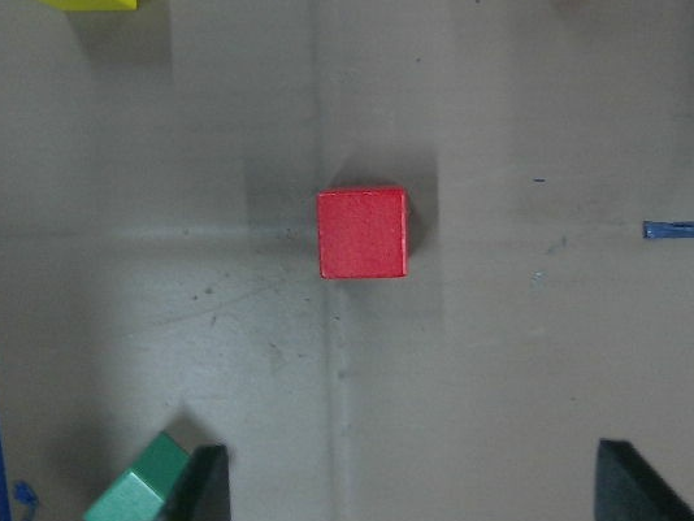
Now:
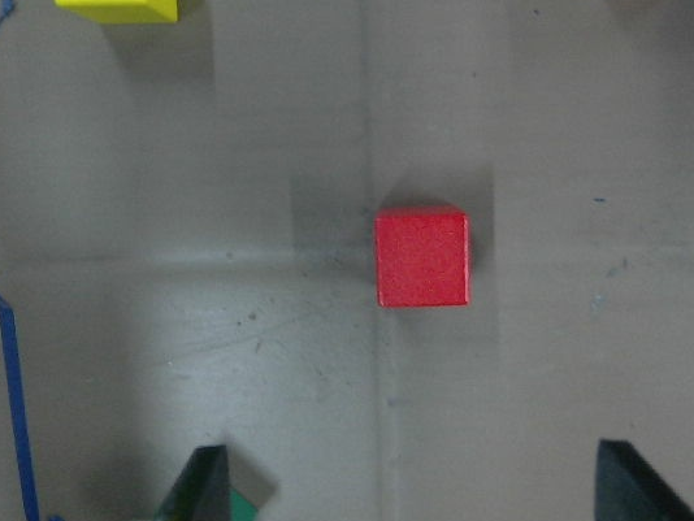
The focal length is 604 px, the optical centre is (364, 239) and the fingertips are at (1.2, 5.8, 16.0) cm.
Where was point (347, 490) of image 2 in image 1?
[300, 459]
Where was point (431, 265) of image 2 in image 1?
[371, 238]
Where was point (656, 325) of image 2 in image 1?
[595, 301]
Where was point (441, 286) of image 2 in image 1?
[380, 258]
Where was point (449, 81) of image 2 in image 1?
[394, 66]
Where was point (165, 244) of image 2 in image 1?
[126, 222]
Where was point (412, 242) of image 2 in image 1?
[353, 216]
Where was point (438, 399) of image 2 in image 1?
[386, 371]
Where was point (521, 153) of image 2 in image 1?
[464, 136]
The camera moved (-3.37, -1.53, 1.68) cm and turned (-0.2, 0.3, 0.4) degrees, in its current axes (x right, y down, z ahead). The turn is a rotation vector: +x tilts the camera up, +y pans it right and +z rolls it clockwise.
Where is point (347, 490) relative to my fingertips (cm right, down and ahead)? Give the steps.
Same point in image 1: (300, 459)
Lens distortion: small
Corrected for the turn = (300, 459) rotated by (0.2, -0.3, -0.4) degrees = (298, 457)
Disparity in x = 298 - 347 = -49 px
Pixels from centre = 298 - 364 = -66 px
Depth = (focal length * move right - pixels from centre * move ahead) / disparity = (604 * (-3.37) - (-66) * 1.68) / (-49) = (-2035.48 - (-110.88)) / (-49) = -1924.6 / (-49) = 39.3 cm
Right of the camera = (x - centre x) * depth / focal length = (347 - 364) * 39.3 / 604 = -1.1 cm
Down from the camera = (y - centre y) * depth / focal length = (490 - 239) * 39.3 / 604 = 16.3 cm
Offset = (right, down, depth) - fingertips = (-1.1, 16.3, 39.3) - (1.2, 5.8, 16.0) = (-2.3, 10.5, 23.3) cm
Between the fingers? no
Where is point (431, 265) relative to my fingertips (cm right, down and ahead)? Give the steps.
Same point in image 1: (371, 238)
Lens distortion: small
Corrected for the turn = (371, 238) rotated by (0.2, -0.3, -0.4) degrees = (368, 236)
Disparity in x = 368 - 431 = -63 px
Pixels from centre = 368 - 364 = 4 px
Depth = (focal length * move right - pixels from centre * move ahead) / disparity = (604 * (-3.37) - 4 * 1.68) / (-63) = (-2035.48 - 6.72) / (-63) = -2042.2 / (-63) = 32.4 cm
Right of the camera = (x - centre x) * depth / focal length = (431 - 364) * 32.4 / 604 = 3.6 cm
Down from the camera = (y - centre y) * depth / focal length = (265 - 239) * 32.4 / 604 = 1.4 cm
Offset = (right, down, depth) - fingertips = (3.6, 1.4, 32.4) - (1.2, 5.8, 16.0) = (2.4, -4.4, 16.4) cm
Between the fingers? no
